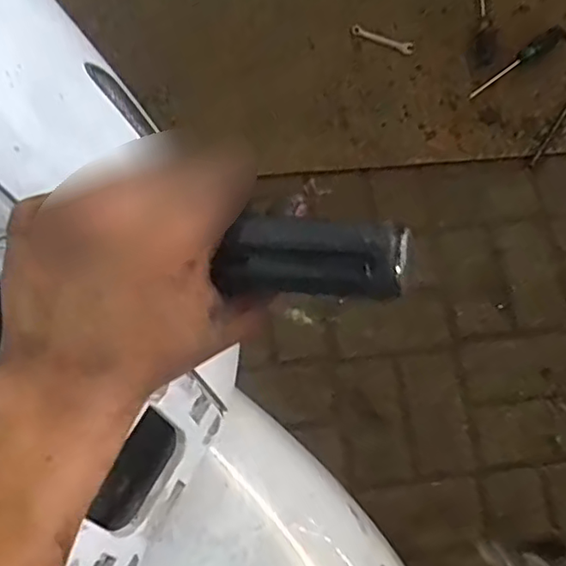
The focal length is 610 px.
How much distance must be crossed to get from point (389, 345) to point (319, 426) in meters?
0.183

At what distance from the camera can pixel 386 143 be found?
3.839 ft

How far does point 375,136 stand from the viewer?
1169 mm

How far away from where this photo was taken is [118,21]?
1.278 m

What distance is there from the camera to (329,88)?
118.6cm

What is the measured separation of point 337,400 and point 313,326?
0.131m

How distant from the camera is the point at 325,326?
1051 mm

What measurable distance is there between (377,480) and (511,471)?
0.222 m

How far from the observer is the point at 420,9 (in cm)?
122.9

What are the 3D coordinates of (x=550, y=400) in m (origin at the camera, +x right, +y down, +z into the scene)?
(0.449, 0.198, 1.027)

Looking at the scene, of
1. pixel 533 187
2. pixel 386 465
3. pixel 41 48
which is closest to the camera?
pixel 41 48

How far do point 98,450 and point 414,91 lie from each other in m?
1.137

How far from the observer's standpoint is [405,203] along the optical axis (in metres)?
1.159

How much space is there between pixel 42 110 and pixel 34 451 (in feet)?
0.580

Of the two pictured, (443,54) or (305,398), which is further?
(443,54)

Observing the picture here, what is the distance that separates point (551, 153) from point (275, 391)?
69.7 centimetres

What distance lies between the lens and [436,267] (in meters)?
1.137

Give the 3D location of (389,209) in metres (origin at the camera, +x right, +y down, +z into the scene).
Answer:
(0.200, -0.139, 1.153)

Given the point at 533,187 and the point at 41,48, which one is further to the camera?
the point at 533,187

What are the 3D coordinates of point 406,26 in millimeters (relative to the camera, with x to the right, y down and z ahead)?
(246, -510, 1228)

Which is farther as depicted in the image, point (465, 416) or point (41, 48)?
point (465, 416)

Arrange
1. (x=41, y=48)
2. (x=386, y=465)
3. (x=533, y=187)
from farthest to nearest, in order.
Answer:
(x=533, y=187)
(x=386, y=465)
(x=41, y=48)

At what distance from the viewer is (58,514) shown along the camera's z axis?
19.0 centimetres
